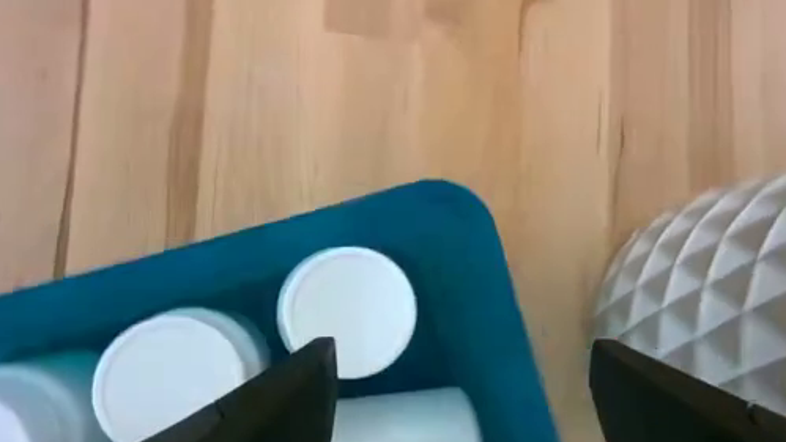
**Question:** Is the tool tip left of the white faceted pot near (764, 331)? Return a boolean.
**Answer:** True

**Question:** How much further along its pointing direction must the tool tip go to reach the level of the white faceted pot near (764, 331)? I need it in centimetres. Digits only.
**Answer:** 2.7

